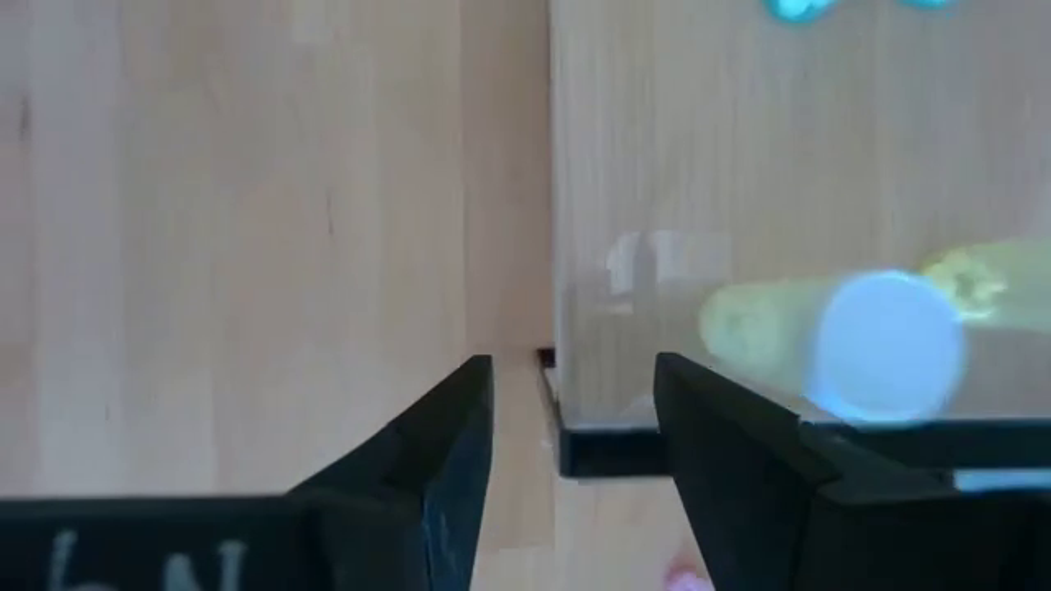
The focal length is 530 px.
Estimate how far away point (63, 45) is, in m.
0.295
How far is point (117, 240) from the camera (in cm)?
29.4
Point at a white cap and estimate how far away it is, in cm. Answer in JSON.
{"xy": [889, 353], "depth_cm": 8.9}
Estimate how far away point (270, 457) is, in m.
0.295
